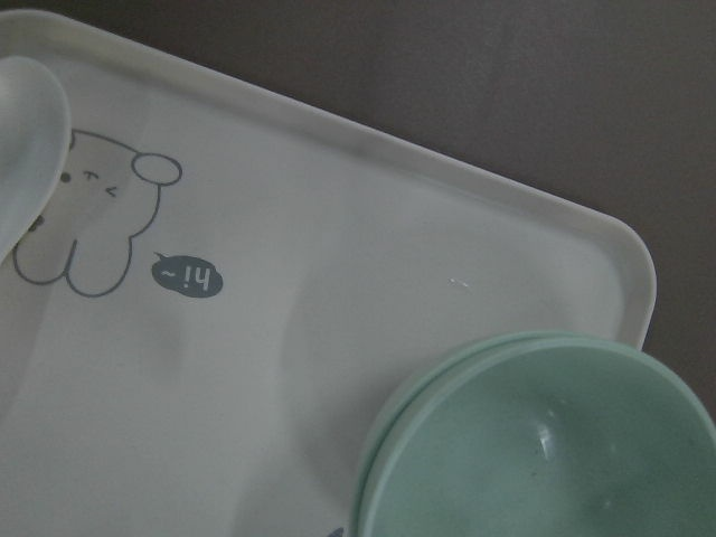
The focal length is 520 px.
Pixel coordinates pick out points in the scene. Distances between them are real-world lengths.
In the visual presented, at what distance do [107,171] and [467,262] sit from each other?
0.509 feet

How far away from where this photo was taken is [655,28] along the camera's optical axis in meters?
0.25

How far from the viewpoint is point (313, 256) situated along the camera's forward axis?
22.2 centimetres

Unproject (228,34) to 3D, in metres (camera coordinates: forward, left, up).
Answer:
(0.213, 0.053, 0.098)

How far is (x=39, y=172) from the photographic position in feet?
0.62

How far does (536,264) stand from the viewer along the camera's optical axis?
242 millimetres

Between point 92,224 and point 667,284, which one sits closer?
point 92,224

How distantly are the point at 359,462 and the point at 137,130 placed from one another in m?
0.17

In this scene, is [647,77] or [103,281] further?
[647,77]

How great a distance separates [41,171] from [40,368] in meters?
0.08

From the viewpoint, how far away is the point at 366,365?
22.8 centimetres

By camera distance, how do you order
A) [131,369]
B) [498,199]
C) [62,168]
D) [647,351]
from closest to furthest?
1. [62,168]
2. [131,369]
3. [498,199]
4. [647,351]

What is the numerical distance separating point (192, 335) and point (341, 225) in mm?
77

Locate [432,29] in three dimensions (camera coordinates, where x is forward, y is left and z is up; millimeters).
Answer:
(230, -33, 107)

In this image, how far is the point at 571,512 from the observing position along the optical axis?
0.714ft

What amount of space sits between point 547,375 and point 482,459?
1.79 inches

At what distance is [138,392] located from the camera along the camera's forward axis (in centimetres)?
21.0

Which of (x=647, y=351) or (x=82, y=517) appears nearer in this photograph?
(x=82, y=517)

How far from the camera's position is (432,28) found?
0.23 metres

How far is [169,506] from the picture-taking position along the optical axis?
8.41 inches

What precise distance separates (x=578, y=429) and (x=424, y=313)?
3.09 inches

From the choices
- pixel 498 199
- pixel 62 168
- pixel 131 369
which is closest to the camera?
pixel 62 168

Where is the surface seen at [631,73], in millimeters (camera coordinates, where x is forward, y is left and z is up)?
(250, -131, 95)
